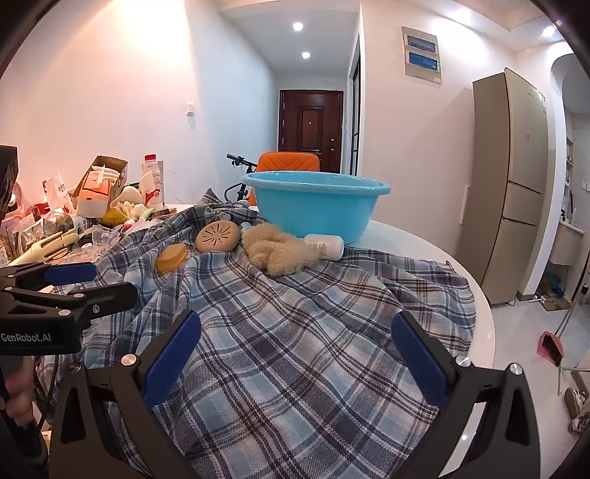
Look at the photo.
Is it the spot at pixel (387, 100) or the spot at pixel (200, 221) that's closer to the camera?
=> The spot at pixel (200, 221).
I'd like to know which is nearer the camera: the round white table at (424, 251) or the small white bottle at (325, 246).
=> The small white bottle is closer.
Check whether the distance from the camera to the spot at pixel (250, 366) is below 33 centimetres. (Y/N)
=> Y
